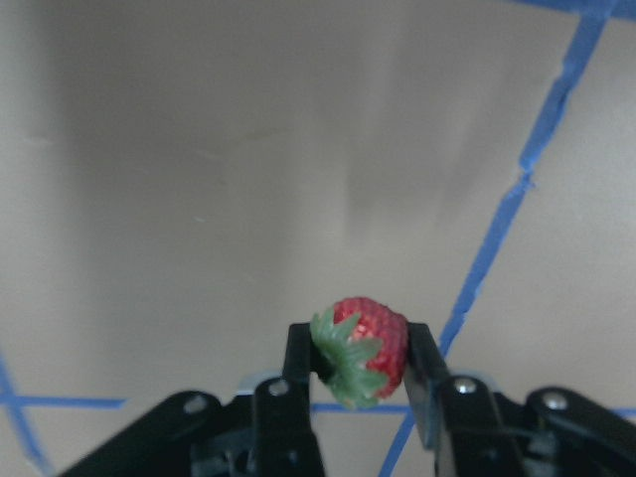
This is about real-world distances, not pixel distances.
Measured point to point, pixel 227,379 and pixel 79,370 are 7.8 cm apart.
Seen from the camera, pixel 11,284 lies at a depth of 20.2 cm.
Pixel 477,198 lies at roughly 18.8 cm from the camera.
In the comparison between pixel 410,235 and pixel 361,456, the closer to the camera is pixel 410,235.
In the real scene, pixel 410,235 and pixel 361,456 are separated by 18.5 cm, point to point.
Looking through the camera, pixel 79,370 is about 24.3 cm away.
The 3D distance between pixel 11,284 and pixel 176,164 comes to 9.8 cm.
